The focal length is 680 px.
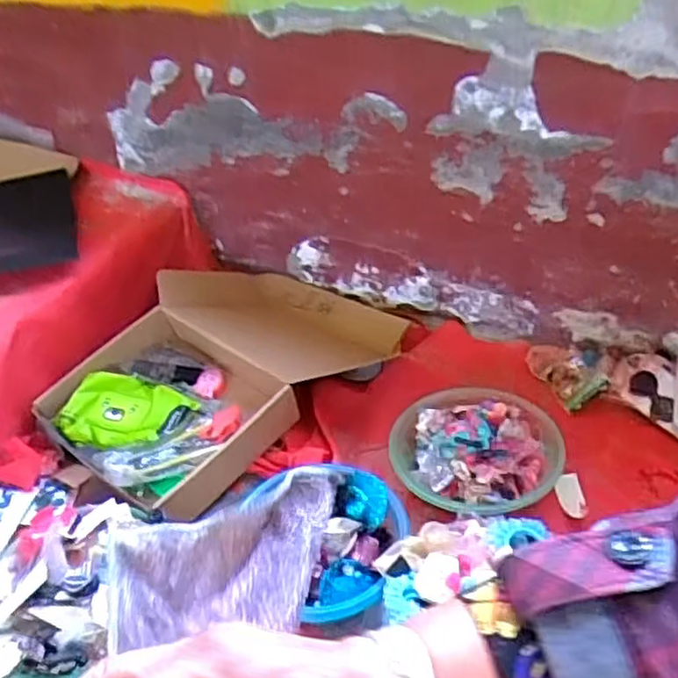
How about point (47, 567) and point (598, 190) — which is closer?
point (47, 567)

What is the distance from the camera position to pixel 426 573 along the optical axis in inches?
29.73

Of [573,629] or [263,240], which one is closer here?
[573,629]

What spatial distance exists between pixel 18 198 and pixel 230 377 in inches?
25.65

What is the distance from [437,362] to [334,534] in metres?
0.415

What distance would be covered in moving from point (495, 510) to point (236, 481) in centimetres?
38.1

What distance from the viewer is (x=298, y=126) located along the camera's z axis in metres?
1.222

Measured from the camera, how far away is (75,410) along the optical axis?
1.096 meters

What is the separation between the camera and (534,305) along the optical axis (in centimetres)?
121.2

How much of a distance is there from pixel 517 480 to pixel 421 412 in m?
0.174

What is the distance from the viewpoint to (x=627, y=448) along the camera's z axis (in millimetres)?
1007

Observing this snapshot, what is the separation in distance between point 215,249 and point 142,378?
428 millimetres

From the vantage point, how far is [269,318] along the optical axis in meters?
1.312

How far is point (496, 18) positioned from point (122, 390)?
31.84 inches

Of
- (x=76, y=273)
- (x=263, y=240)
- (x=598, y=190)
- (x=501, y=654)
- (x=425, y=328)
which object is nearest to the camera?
(x=501, y=654)

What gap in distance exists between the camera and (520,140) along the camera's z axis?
1052mm

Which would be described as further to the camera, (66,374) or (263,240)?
(263,240)

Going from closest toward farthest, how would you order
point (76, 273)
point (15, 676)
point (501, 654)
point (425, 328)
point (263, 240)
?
1. point (501, 654)
2. point (15, 676)
3. point (76, 273)
4. point (425, 328)
5. point (263, 240)

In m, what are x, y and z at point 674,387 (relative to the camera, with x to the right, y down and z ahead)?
(0.534, 0.078, 1.092)

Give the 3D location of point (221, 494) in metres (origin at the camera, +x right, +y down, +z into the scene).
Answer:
(-0.176, 0.232, 1.025)

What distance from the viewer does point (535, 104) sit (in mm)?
1004

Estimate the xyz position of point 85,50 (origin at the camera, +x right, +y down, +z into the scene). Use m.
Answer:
(-0.504, -0.574, 1.363)

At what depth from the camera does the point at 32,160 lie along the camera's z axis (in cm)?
151.4
